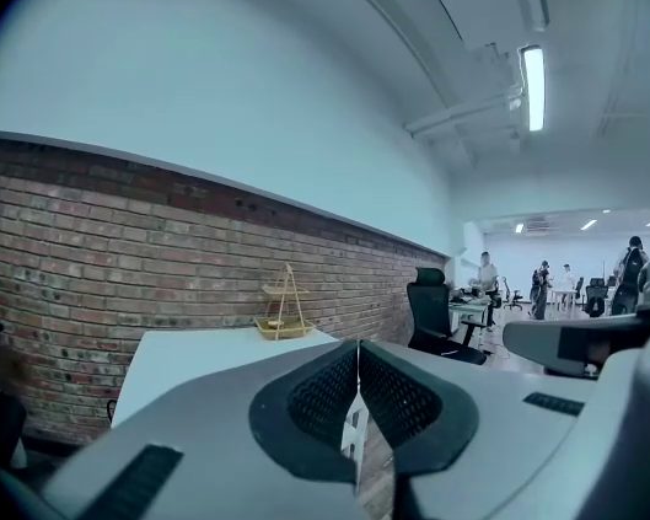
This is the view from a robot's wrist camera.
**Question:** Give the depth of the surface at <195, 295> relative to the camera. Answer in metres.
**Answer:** 0.80

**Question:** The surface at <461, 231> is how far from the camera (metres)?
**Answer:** 2.67

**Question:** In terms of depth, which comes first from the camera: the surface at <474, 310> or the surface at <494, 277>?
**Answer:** surface at <474, 310>

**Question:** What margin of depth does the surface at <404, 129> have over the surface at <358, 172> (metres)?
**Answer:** 0.48

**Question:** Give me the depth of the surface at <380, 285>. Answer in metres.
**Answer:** 1.65

